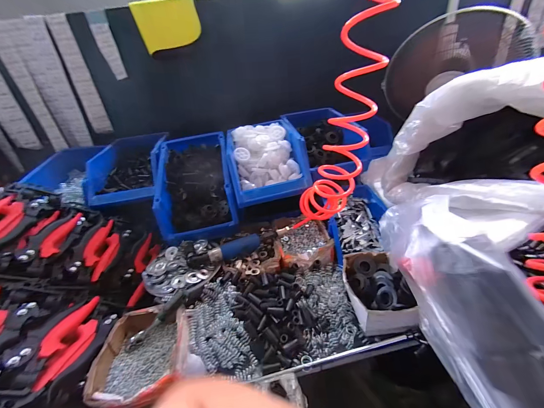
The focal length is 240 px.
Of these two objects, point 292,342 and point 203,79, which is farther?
point 203,79

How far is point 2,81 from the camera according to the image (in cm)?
75.2

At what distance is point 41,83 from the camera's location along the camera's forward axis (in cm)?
77.4

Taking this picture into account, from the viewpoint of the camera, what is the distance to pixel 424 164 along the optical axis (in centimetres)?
56.6

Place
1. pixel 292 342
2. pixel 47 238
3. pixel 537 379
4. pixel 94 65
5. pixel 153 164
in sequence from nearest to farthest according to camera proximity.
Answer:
pixel 537 379
pixel 292 342
pixel 47 238
pixel 153 164
pixel 94 65

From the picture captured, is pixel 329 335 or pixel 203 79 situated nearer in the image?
pixel 329 335

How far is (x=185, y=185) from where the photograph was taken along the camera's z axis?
662 millimetres

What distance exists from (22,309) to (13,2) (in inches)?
60.44

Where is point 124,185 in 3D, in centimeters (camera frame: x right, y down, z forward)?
(-46.4, -5.7, 75.1)

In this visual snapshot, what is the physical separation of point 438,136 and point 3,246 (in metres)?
0.879

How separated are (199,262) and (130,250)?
0.650 ft

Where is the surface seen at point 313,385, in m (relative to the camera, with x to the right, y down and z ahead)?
(0.102, 0.444, 0.586)

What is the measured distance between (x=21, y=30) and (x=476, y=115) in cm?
119.6

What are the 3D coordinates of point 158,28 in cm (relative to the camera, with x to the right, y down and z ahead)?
(-35.1, -54.2, 74.0)

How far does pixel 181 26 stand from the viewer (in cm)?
75.0

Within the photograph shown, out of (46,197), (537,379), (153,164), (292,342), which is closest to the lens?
(537,379)

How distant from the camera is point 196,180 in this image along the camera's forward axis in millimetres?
668

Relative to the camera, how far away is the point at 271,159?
0.646 m

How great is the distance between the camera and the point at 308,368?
0.411 m

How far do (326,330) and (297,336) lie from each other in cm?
5.9

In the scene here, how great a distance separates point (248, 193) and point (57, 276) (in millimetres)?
419

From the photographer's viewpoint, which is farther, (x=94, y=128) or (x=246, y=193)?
(x=94, y=128)

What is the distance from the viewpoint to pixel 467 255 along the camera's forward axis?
0.201 metres
